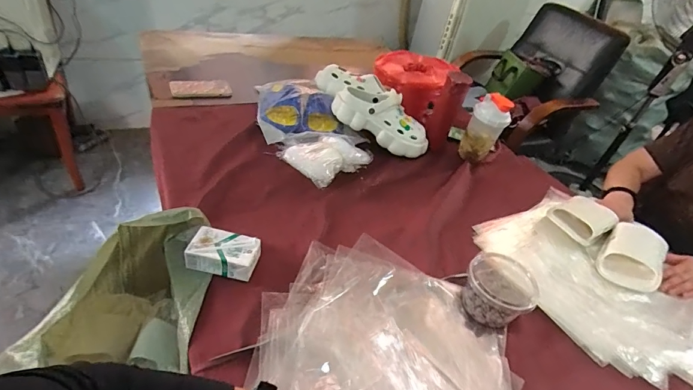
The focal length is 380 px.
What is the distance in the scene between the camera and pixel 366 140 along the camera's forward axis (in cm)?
101.9

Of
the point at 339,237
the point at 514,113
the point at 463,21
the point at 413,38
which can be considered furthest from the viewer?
the point at 413,38

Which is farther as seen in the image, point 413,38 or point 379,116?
point 413,38

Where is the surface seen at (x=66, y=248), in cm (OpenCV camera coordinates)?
(-95.6, 18.1, 130.3)

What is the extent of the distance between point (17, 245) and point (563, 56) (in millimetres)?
2190

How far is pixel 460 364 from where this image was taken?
22.81 inches

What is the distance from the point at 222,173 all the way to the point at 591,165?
2123mm

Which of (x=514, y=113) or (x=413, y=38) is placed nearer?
(x=514, y=113)

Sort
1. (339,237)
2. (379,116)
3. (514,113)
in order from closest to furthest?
(339,237) → (379,116) → (514,113)

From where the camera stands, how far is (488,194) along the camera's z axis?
0.918 metres

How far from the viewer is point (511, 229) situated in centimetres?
81.0

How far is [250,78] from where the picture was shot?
4.105ft

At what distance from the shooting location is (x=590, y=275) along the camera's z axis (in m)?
0.751

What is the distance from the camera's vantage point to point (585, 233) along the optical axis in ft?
2.673

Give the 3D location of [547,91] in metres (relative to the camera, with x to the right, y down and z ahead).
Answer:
(0.868, -0.448, 1.653)

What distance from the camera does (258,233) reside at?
709 millimetres

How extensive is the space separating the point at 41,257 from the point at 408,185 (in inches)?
46.75

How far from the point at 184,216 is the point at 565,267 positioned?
2.387ft

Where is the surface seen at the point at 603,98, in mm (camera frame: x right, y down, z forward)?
(1177, -440, 1745)

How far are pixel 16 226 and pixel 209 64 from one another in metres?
0.900

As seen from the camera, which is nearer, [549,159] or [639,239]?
[639,239]

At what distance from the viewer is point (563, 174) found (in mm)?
2160

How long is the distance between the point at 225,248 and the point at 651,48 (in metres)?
2.240
